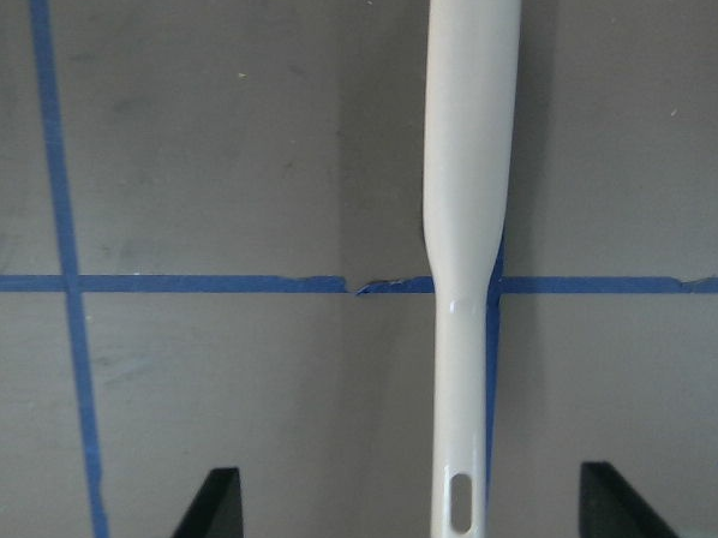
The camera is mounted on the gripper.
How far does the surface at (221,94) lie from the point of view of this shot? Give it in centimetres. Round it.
Depth: 34 centimetres.
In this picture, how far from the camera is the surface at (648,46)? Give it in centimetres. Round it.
Maybe 33 centimetres.
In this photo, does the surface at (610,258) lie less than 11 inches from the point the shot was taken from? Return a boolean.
false
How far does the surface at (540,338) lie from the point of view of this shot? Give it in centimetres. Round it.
Looks like 37 centimetres.
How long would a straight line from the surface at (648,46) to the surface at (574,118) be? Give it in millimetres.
Just about 60 millimetres.
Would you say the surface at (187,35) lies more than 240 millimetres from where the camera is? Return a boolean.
true
